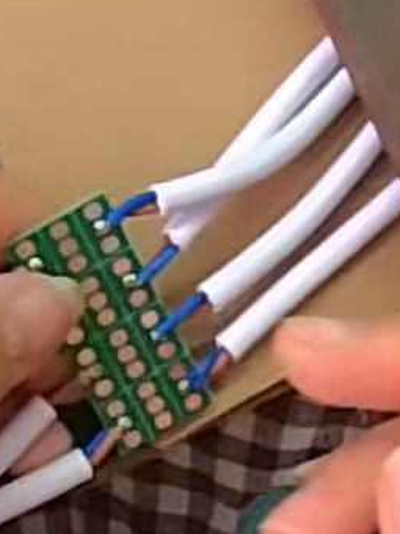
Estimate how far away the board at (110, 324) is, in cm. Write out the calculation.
Opposite edges: (53, 215), (173, 432)
Real size ~ 4.7 cm
Size in the image = sqrt((173 - 53)**2 + (432 - 215)**2) = 248 px
Focal length ~ 1180 px
Depth = focal length * real size / size in the image = 1180 * 4.7 / 248 = 22.4 cm
